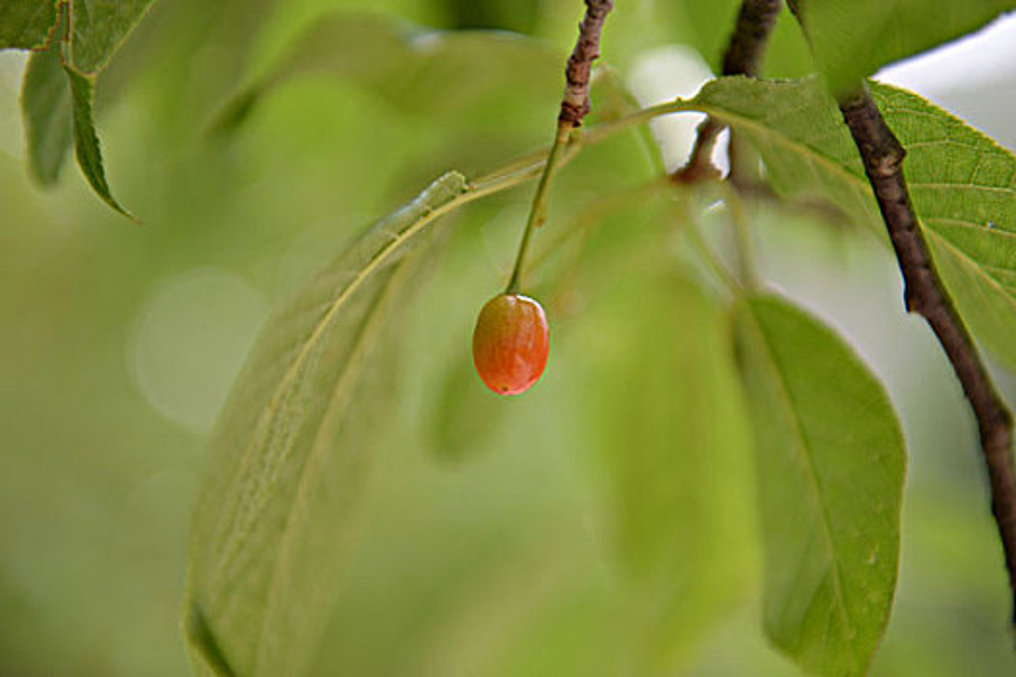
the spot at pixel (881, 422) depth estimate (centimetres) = 19.4
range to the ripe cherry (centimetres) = 17.4
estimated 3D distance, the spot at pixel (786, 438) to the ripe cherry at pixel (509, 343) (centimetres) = 6.4
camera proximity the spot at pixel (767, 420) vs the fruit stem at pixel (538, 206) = fruit stem at pixel (538, 206)
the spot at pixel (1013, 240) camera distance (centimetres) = 16.8
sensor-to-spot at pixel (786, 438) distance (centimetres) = 22.1
